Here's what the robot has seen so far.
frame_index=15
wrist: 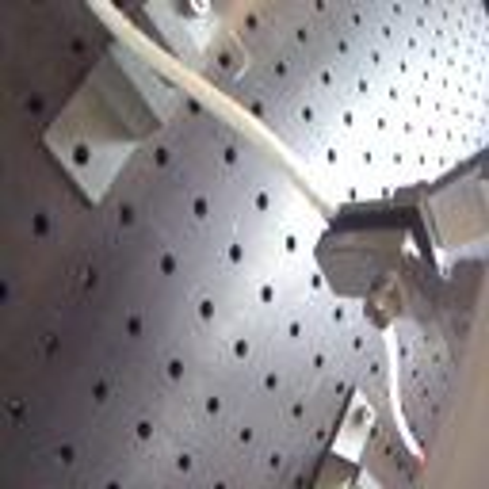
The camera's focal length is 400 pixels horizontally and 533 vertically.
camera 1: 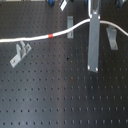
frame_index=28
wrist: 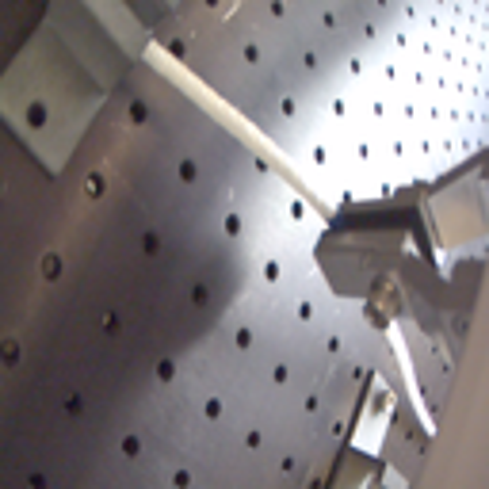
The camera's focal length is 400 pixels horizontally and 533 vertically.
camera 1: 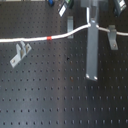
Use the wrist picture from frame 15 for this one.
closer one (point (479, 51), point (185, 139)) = point (185, 139)
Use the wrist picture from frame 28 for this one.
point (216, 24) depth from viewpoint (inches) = 5.8
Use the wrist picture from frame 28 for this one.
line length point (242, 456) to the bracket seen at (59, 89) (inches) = 5.0
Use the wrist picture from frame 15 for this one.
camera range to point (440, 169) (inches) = 11.9
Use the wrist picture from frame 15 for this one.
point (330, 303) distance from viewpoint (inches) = 8.9
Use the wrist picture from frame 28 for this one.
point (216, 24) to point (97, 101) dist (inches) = 2.2
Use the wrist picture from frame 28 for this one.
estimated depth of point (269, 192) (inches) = 6.5
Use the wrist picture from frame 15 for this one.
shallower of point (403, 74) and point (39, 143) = point (39, 143)
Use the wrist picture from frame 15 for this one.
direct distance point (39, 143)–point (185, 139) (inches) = 2.4
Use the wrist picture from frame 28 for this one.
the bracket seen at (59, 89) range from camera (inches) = 4.4
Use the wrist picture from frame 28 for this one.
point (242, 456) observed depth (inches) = 6.3
